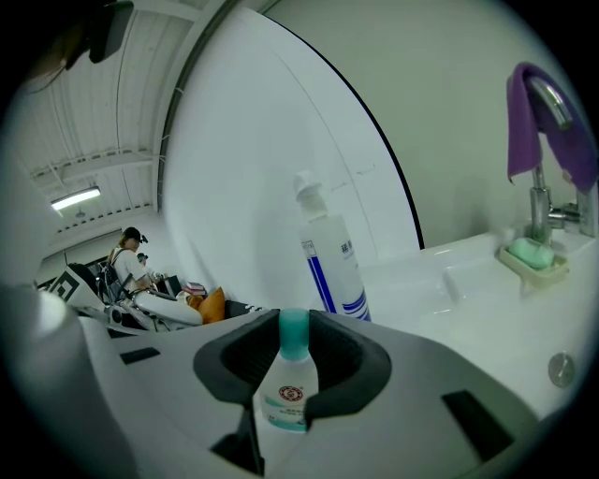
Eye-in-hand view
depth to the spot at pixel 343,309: 16cm.
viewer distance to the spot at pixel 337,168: 30cm.
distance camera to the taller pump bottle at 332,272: 15cm.
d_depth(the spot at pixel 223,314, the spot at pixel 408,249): 57cm.
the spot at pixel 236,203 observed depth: 57cm.
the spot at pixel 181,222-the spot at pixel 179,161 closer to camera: The spot at pixel 179,161.
